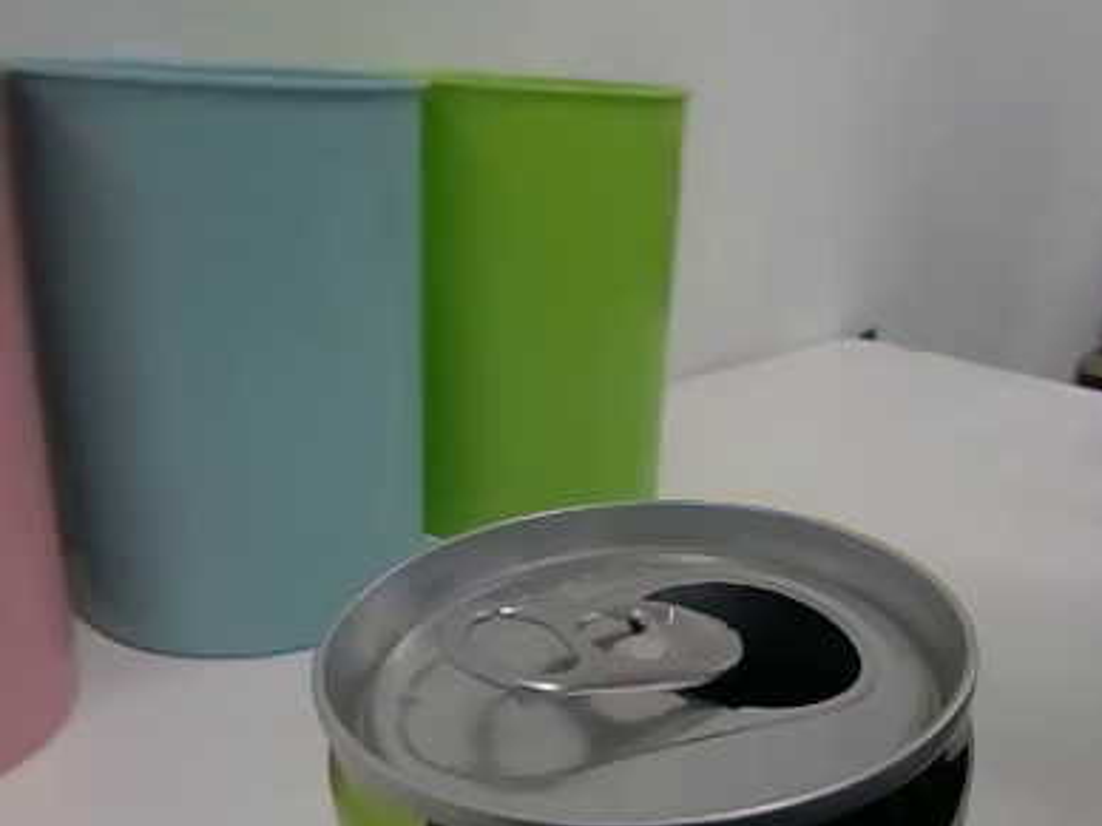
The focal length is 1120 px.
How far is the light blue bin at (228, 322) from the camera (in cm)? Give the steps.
Physical span ≈ 22.5 cm
Edges: (214, 69), (214, 654)
Apparent span = 654 − 69 = 585 px
Depth = focal length × physical span / apparent span = 1120 × 22.5 / 585 = 43.1 cm
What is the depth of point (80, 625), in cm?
47.5
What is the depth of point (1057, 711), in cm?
45.8
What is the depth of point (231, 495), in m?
0.431
